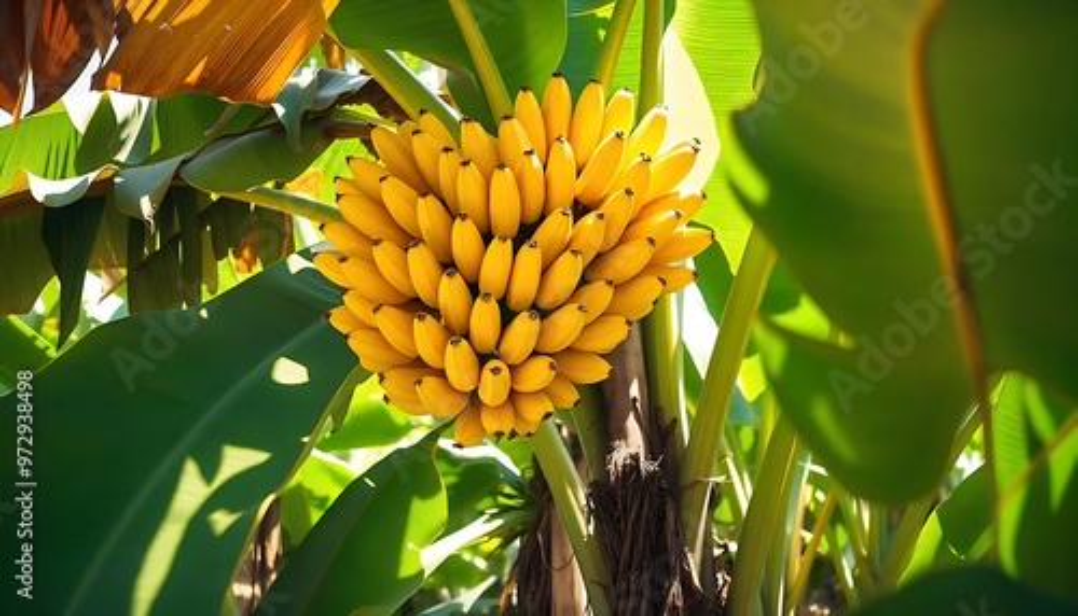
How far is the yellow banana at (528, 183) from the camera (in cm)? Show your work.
Endpoints: (526, 150), (536, 222)
Real size ≈ 7.9 cm
Size in the image = sqrt((536 - 526)^2 + (222 - 150)^2) = 73 px
Focal length ≈ 1190 px
Distance from the camera = focal length * real size / size in the image = 1190 * 7.9 / 73 = 128.8 cm
